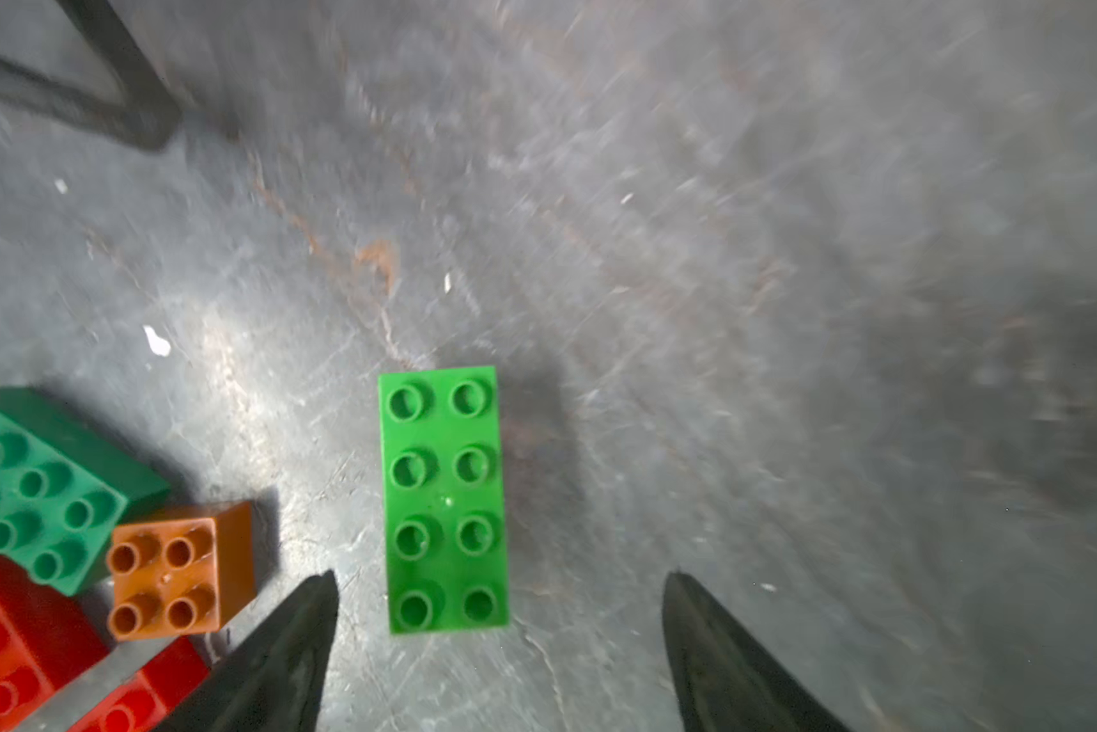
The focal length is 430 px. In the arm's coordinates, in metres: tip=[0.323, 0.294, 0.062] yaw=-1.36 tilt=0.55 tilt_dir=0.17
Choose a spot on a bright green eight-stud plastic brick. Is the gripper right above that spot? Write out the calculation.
Bright green eight-stud plastic brick: pixel (443, 499)
Going straight down, the gripper lands at: (503, 565)
Gap right in the picture ≈ -0.016 m
Gap up in the picture ≈ 0.016 m
Picture right, in the arm's axes = (cos(yaw), sin(yaw)) = (cos(-1.36), sin(-1.36)) = (0.209, -0.978)
Picture up, in the arm's axes = (-sin(yaw), cos(yaw)) = (0.978, 0.209)
Move = gap right * picture right + gap up * picture up = -0.016 * (0.209, -0.978) + 0.016 * (0.978, 0.209) = (0.012, 0.019) m
New position = tip + move = (0.323, 0.294) + (0.012, 0.019) = (0.335, 0.313) m
Length of the move = sqrt(0.012^2 + 0.019^2) = 0.022 m
Lined up (within 0.02 m)? 0.022 >= 0.02, so no
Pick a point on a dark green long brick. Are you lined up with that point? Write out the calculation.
Dark green long brick: pixel (26, 482)
Going straight down, the gripper lands at: (503, 565)
Gap right in the picture ≈ -0.144 m
Gap up in the picture ≈ 0.016 m
Picture right, in the arm's axes = (cos(yaw), sin(yaw)) = (cos(-1.36), sin(-1.36)) = (0.209, -0.978)
Picture up, in the arm's axes = (-sin(yaw), cos(yaw)) = (0.978, 0.209)
Move = gap right * picture right + gap up * picture up = -0.144 * (0.209, -0.978) + 0.016 * (0.978, 0.209) = (-0.014, 0.144) m
New position = tip + move = (0.323, 0.294) + (-0.014, 0.144) = (0.309, 0.438) m
Length of the move = sqrt((-0.014)^2 + 0.144^2) = 0.145 m
Lined up (within 0.02 m)? 0.145 >= 0.02, so no
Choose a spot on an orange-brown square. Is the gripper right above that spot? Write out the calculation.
Orange-brown square: pixel (179, 570)
Going straight down, the gripper lands at: (503, 565)
Gap right in the picture ≈ -0.098 m
Gap up in the picture ≈ -0.009 m
Picture right, in the arm's axes = (cos(yaw), sin(yaw)) = (cos(-1.36), sin(-1.36)) = (0.209, -0.978)
Picture up, in the arm's axes = (-sin(yaw), cos(yaw)) = (0.978, 0.209)
Move = gap right * picture right + gap up * picture up = -0.098 * (0.209, -0.978) + (-0.009) * (0.978, 0.209) = (-0.029, 0.094) m
New position = tip + move = (0.323, 0.294) + (-0.029, 0.094) = (0.294, 0.388) m
Length of the move = sqrt((-0.029)^2 + 0.094^2) = 0.098 m
Lined up (within 0.02 m)? 0.098 >= 0.02, so no
